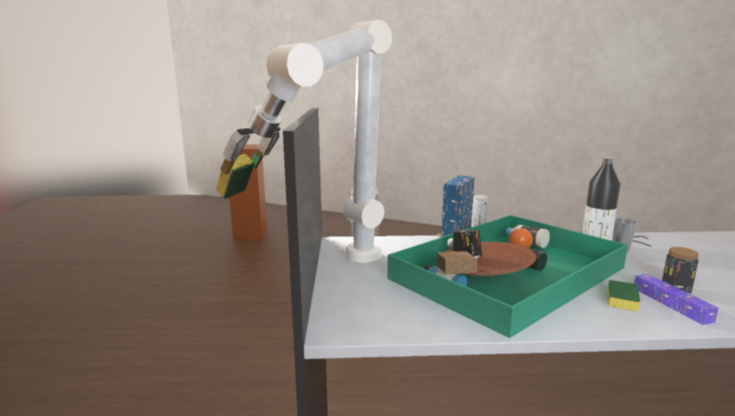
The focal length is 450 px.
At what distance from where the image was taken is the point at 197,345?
2580 mm

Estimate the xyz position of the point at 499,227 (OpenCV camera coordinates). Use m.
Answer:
(0.468, 0.069, 1.599)

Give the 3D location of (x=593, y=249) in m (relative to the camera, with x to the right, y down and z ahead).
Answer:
(0.709, 0.129, 1.418)

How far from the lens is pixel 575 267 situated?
1.357 meters

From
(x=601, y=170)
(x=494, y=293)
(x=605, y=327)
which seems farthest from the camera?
(x=601, y=170)

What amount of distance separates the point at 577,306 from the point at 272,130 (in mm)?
864

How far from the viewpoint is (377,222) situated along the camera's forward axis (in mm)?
1389

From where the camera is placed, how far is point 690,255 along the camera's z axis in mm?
1155

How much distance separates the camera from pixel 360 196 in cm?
136.4

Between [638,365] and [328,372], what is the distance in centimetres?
163.9

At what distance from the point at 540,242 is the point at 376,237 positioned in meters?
0.552

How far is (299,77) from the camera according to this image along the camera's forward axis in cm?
94.1

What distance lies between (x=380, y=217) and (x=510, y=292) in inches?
17.22

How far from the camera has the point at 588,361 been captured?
7.955 feet

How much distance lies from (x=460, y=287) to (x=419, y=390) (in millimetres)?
1329

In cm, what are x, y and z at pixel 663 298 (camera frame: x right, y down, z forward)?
(74.6, 22.8, 113.8)

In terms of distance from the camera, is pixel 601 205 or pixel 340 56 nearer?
pixel 340 56

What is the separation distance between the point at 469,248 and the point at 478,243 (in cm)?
2.8

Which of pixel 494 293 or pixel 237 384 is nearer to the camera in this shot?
pixel 494 293

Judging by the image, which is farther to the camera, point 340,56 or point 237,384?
point 237,384

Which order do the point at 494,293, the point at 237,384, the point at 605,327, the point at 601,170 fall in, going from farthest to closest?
1. the point at 237,384
2. the point at 601,170
3. the point at 494,293
4. the point at 605,327

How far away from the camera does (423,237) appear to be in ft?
5.321

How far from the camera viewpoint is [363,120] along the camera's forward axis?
130.7 cm
